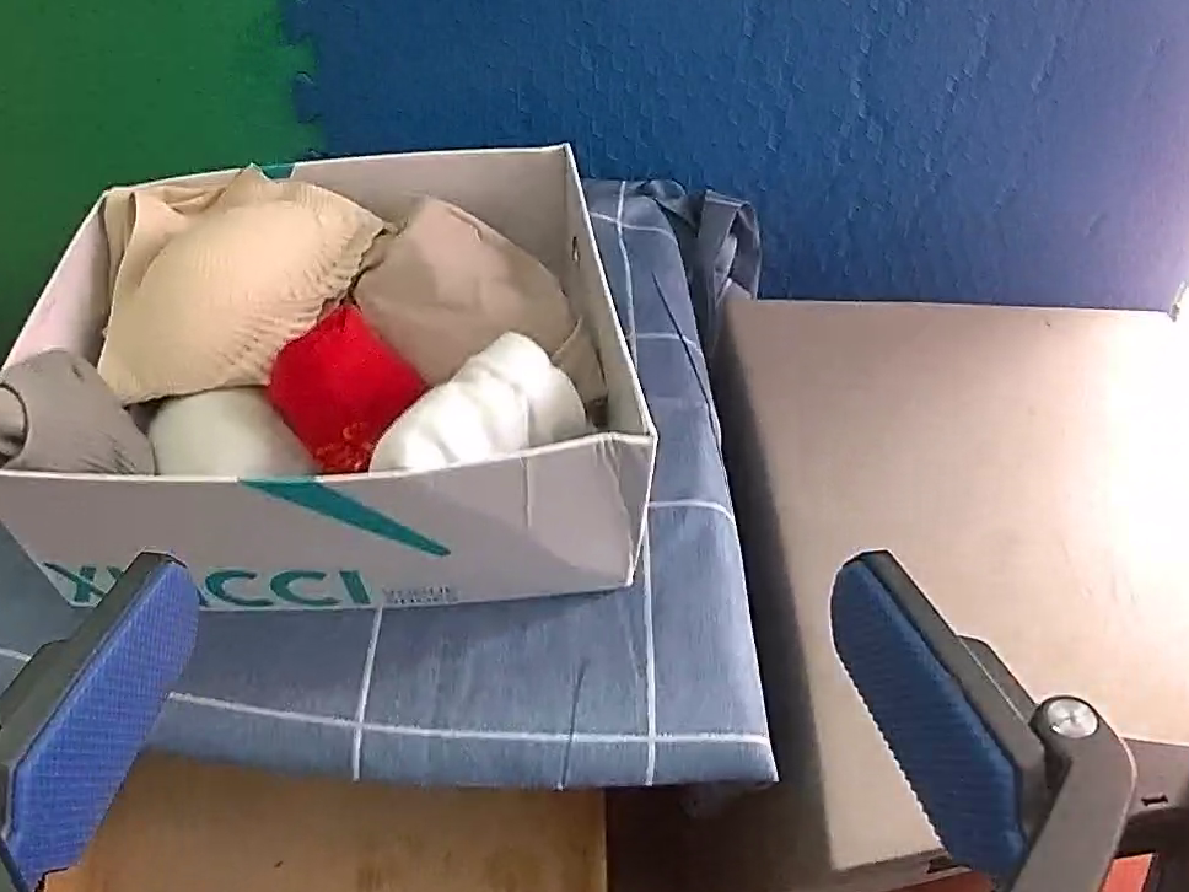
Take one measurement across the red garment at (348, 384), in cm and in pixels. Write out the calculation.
True size ≈ 6.0 cm
Endpoints: (295, 434), (389, 347)
Apparent size = √((389 - 295)² + (434 - 347)²) = 128 px
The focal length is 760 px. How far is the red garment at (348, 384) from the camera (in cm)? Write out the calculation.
Depth = focal length × true size / apparent size = 760 × 6.0 / 128 = 35.6 cm
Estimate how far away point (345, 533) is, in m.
0.292
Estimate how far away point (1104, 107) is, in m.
0.535
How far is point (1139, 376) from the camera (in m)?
0.484
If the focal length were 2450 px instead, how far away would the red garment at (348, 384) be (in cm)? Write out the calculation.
Depth = focal length × true size / apparent size = 2450 × 6.0 / 128 = 114.8 cm
